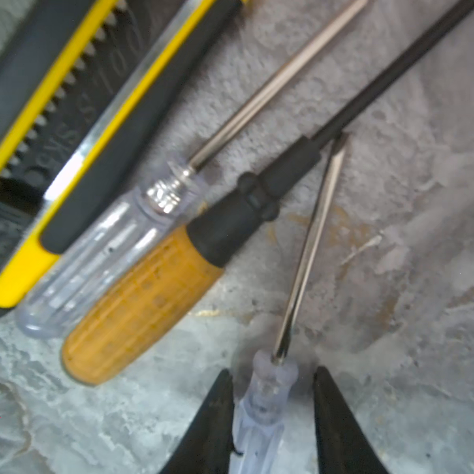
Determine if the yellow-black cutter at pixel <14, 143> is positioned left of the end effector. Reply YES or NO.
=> YES
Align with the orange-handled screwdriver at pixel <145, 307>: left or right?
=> left
